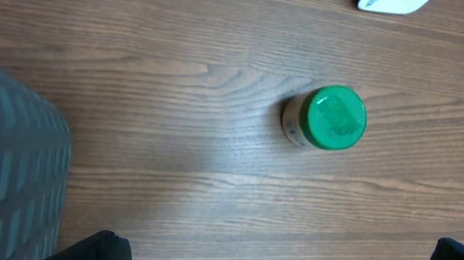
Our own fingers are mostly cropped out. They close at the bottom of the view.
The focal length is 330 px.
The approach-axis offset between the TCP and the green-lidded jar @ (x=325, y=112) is 9.0 inches.
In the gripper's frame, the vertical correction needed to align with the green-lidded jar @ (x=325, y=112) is 1.9 inches down.
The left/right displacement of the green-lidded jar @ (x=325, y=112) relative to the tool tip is 1.9 inches right.
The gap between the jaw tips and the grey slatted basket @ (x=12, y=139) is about 6.5 inches.
